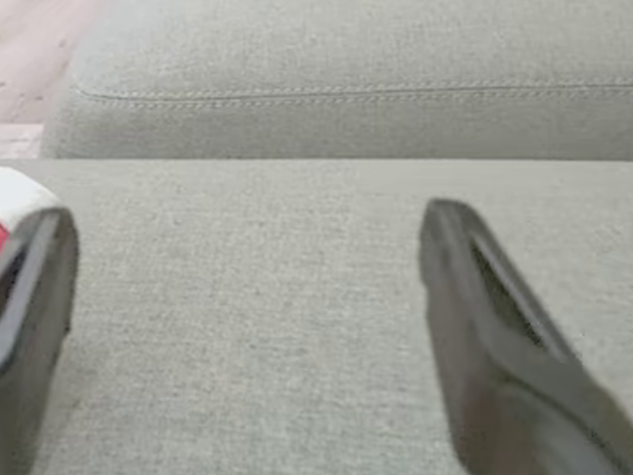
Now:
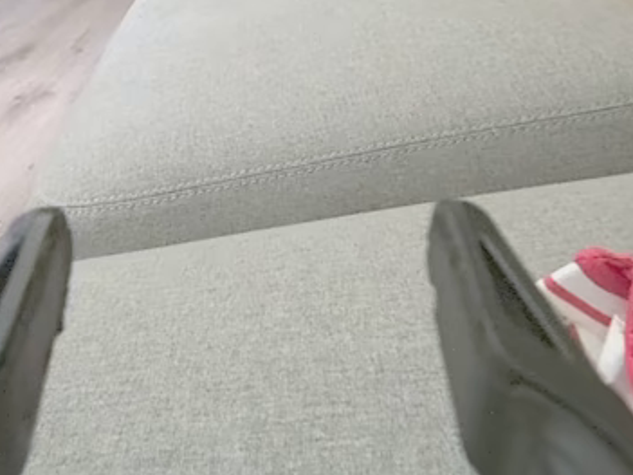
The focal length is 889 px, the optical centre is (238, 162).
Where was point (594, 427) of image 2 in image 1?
on the gripper
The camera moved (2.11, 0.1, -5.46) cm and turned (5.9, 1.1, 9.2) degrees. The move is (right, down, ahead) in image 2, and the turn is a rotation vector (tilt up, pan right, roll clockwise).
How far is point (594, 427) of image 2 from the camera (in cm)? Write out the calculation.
In image 1: it moves with the camera, so can't triangulate
Depth ~ 7.5 cm
